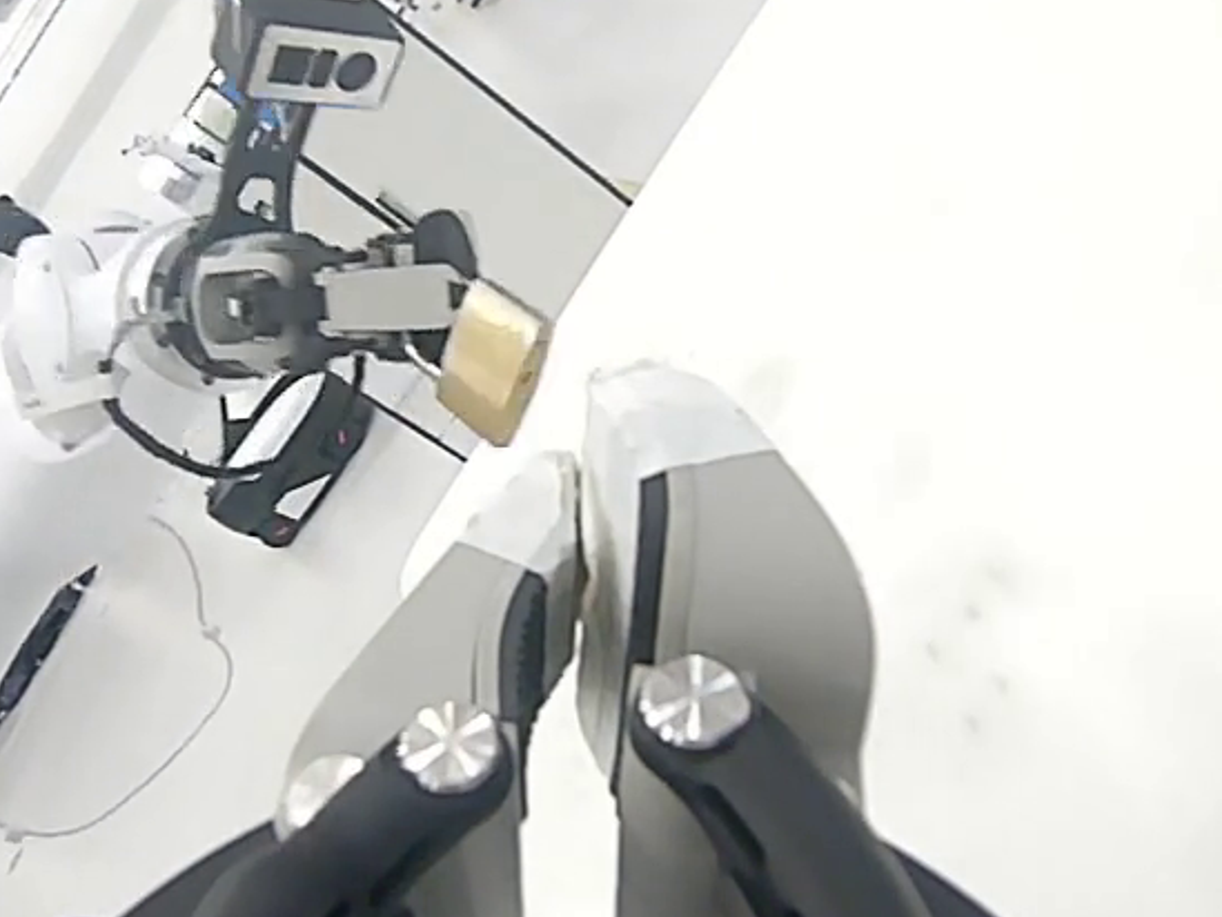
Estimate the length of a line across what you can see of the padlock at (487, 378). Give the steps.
Actual size ≈ 4.3 cm
Edge pixels: (471, 427), (514, 298)
Size in the image = sqrt((514 - 471)^2 + (427 - 298)^2) = 136 px
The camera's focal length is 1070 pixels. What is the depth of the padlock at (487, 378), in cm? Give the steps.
Distance = focal length * actual size / size in the image = 1070 * 4.3 / 136 = 33.8 cm
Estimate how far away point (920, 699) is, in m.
0.322
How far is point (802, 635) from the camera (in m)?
0.094
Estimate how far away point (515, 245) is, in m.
2.780
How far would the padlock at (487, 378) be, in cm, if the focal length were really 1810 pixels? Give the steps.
Distance = focal length * actual size / size in the image = 1810 * 4.3 / 136 = 57.2 cm
